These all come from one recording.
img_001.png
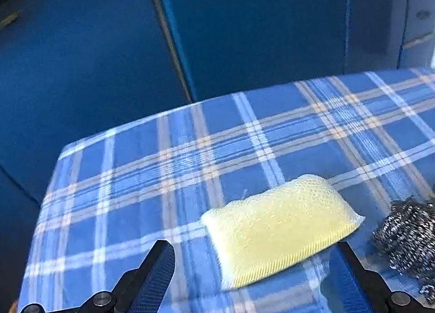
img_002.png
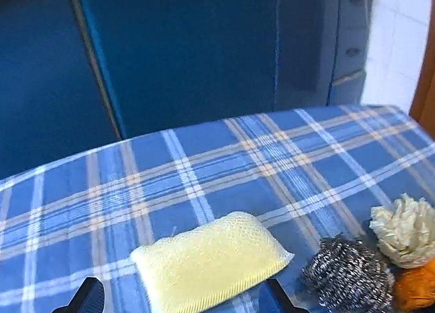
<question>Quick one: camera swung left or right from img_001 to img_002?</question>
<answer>Right</answer>
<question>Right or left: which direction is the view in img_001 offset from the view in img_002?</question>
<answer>Left</answer>
